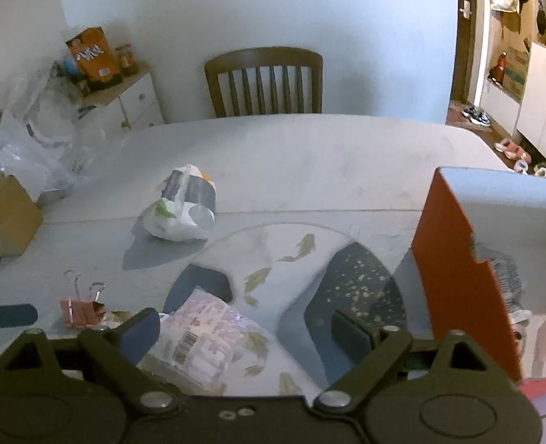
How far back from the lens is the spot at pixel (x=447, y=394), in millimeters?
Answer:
52 millimeters
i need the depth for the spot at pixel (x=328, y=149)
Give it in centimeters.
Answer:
49.4 centimeters
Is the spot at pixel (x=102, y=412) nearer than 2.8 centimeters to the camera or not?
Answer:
no
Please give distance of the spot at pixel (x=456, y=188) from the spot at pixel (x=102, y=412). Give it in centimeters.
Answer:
32.5 centimeters
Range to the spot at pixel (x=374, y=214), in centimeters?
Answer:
37.4 centimeters
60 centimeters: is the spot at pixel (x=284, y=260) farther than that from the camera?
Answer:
no
